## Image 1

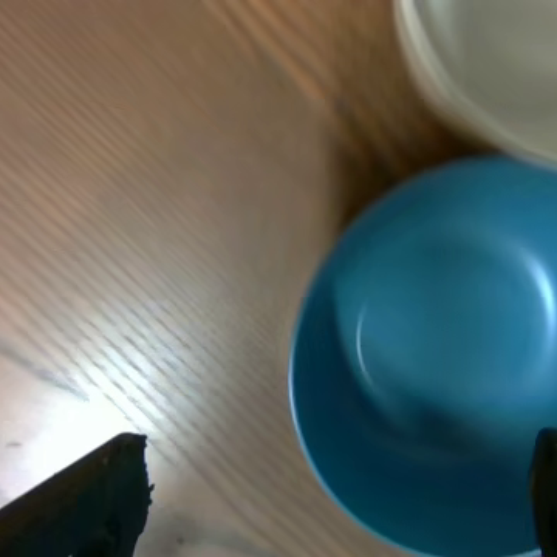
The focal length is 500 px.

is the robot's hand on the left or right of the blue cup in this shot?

Left

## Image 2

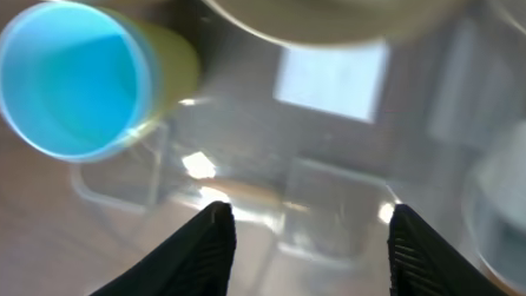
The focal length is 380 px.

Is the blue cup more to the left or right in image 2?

Left

